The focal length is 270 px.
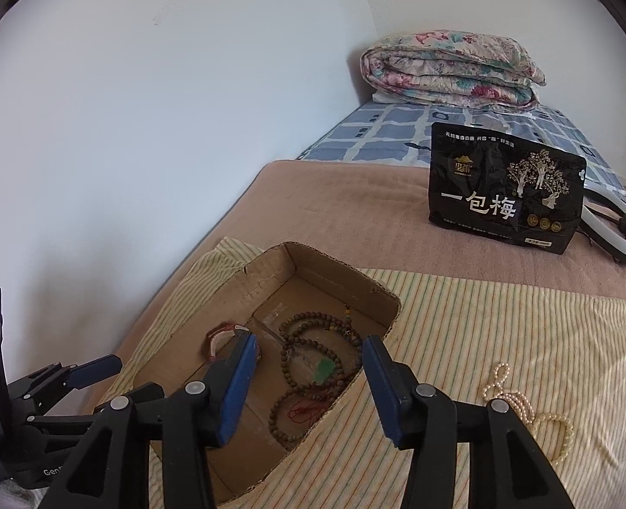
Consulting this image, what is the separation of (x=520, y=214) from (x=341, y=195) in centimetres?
30.9

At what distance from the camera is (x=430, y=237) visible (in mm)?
352

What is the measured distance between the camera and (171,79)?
1.131 ft

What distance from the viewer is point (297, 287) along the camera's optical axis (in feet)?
1.087

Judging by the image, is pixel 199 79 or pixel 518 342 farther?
pixel 199 79

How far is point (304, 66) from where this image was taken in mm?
640

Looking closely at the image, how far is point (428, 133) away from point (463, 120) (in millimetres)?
212

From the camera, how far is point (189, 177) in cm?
44.3

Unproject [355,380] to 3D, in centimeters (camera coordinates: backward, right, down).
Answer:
(-18.3, 3.3, 9.5)

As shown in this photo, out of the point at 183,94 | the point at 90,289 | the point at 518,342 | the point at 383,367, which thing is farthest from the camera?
the point at 183,94

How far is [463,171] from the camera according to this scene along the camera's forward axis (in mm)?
298

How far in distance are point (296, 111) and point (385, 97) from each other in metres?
0.486

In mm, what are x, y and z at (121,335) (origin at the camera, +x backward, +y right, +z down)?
(-363, -338, 139)

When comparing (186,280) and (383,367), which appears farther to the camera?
(186,280)

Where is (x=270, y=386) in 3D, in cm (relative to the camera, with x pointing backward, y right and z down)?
(-24.8, -4.4, 13.6)

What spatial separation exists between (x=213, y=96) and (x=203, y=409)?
541 millimetres

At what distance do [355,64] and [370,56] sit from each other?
0.131m

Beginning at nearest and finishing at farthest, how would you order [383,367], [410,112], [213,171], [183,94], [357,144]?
[383,367] → [183,94] → [213,171] → [357,144] → [410,112]

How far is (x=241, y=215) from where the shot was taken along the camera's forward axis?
0.501 meters

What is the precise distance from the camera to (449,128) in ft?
0.926

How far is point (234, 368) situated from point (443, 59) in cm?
110.8

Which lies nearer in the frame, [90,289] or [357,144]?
[90,289]

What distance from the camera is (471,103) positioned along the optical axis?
2.497 ft
